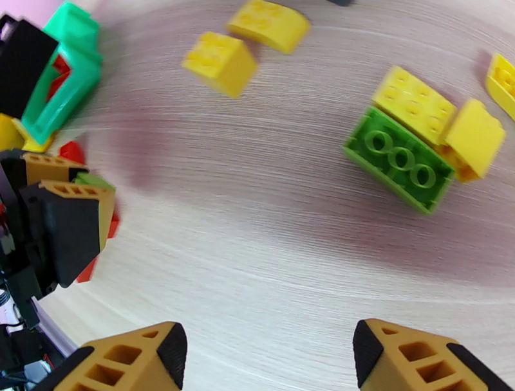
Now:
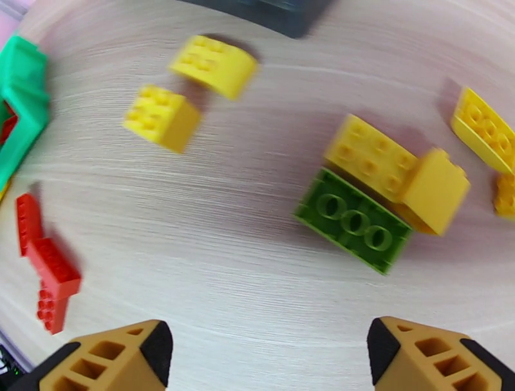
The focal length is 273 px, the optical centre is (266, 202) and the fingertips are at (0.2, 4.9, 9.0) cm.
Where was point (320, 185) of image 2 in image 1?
[368, 121]
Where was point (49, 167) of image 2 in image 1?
[99, 118]
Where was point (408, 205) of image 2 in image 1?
[451, 145]
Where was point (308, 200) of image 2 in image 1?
[357, 133]
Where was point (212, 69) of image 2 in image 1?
[268, 24]
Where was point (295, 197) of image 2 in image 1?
[343, 138]
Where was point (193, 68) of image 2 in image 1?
[250, 23]
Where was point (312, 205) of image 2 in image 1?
[360, 138]
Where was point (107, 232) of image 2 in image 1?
[153, 173]
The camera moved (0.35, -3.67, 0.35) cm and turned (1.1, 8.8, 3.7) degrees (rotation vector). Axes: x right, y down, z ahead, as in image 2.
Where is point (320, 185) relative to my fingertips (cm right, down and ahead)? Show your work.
In image 1: (368, 121)
Lens distortion: too large to triangulate
Depth by eye ≈ 14.7 cm
Right of the camera = (x − centre x) × depth / focal length = (320 − 266) × 14.7 / 273 = 2.9 cm
Down from the camera = (y − centre y) × depth / focal length = (185 − 202) × 14.7 / 273 = -0.9 cm
Offset = (right, down, depth) − fingertips = (2.9, -0.9, 14.7) − (0.2, 4.9, 9.0) = (2.7, -5.8, 5.7) cm
Between the fingers? no
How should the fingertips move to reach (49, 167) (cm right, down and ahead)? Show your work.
In image 1: (99, 118)
Lens distortion: too large to triangulate
Depth by eye ≈ 20.5 cm
Right of the camera ≈ -22.4 cm
Down from the camera ≈ -3.6 cm
Offset = (right, down, depth) − fingertips = (-22.4, -3.6, 20.5) − (0.2, 4.9, 9.0) = (-22.6, -8.5, 11.5) cm
Between the fingers? no
